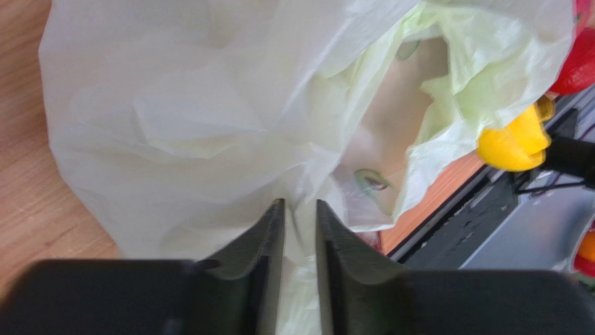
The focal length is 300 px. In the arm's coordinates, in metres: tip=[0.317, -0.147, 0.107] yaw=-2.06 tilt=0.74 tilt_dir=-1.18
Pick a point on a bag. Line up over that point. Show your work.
Bag: at (209, 94)
Where the gripper would land: (234, 157)
Gap right in the picture ≈ -0.027 m
Gap up in the picture ≈ 0.053 m
Picture right, in the arm's axes = (cos(yaw), sin(yaw)) = (cos(-2.06), sin(-2.06)) = (-0.470, -0.883)
Picture up, in the arm's axes = (-sin(yaw), cos(yaw)) = (0.883, -0.470)
Move = gap right · picture right + gap up · picture up = -0.027 · (-0.470, -0.883) + 0.053 · (0.883, -0.470) = (0.059, -0.001) m
Target = tip + move = (0.317, -0.147) + (0.059, -0.001) = (0.376, -0.148) m
Length of the move = √(0.059² + (-0.001)²) = 0.059 m
Lined up before the move (within 0.02 m)? 0.059 ≥ 0.02, so no
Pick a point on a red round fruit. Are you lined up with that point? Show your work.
Red round fruit: at (577, 72)
Where the gripper would land: (234, 157)
Gap right in the picture ≈ 0.367 m
Gap up in the picture ≈ 0.063 m
Picture right, in the arm's axes = (cos(yaw), sin(yaw)) = (cos(-2.06), sin(-2.06)) = (-0.470, -0.883)
Picture up, in the arm's axes = (-sin(yaw), cos(yaw)) = (0.883, -0.470)
Move = gap right · picture right + gap up · picture up = 0.367 · (-0.470, -0.883) + 0.063 · (0.883, -0.470) = (-0.117, -0.354) m
Target = tip + move = (0.317, -0.147) + (-0.117, -0.354) = (0.200, -0.501) m
Length of the move = √((-0.117)² + (-0.354)²) = 0.373 m
Lined up (within 0.02 m)? 0.373 ≥ 0.02, so no
